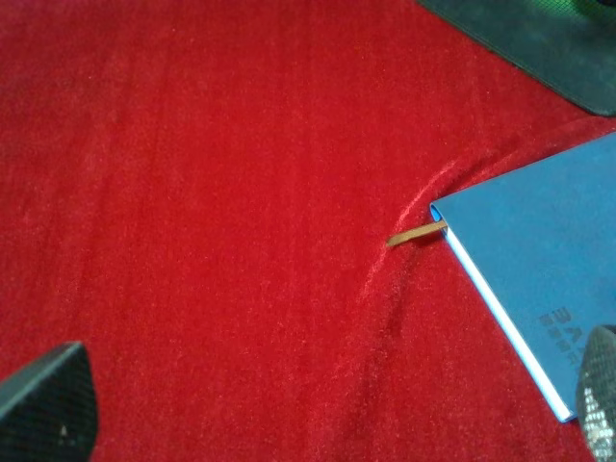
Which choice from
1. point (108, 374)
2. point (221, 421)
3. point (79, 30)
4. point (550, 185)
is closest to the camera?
point (108, 374)

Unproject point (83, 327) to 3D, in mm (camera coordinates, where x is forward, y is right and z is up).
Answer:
(353, -138, -56)

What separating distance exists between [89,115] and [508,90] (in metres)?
0.33

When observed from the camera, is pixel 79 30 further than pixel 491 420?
Yes

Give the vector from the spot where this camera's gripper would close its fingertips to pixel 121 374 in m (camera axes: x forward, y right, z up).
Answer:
(-0.020, -0.037, 0.005)

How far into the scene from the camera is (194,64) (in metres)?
0.49

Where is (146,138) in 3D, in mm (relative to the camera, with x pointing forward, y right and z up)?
(444, -126, 73)

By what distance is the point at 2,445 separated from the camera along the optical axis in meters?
0.09

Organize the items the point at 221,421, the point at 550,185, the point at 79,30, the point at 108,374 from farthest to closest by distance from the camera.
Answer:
the point at 79,30
the point at 550,185
the point at 221,421
the point at 108,374

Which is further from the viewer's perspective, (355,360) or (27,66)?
(27,66)

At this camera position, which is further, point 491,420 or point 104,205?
point 104,205

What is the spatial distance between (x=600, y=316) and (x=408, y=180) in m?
0.15

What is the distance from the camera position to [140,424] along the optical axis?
4.35 inches

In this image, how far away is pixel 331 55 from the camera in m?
0.50

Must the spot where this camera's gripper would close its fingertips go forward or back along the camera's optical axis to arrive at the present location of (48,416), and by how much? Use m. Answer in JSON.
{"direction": "back", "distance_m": 0.033}

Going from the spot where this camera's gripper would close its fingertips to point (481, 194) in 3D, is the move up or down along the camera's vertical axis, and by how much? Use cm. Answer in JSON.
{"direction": "up", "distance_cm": 5.7}

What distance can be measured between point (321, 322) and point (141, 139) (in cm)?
20.5

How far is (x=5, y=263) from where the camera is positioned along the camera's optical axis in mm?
380

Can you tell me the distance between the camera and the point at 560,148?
17.16 inches

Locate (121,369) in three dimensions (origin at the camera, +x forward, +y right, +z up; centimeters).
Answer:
(10.6, -3.4, -2.4)

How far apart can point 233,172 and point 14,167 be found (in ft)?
0.52

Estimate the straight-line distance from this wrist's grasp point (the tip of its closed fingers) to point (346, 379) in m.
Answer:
0.22

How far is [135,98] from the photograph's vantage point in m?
0.47

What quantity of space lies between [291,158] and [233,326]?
0.14m

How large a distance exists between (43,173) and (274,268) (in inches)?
7.39

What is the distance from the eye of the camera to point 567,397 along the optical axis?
0.10m

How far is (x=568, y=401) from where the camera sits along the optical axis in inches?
3.94
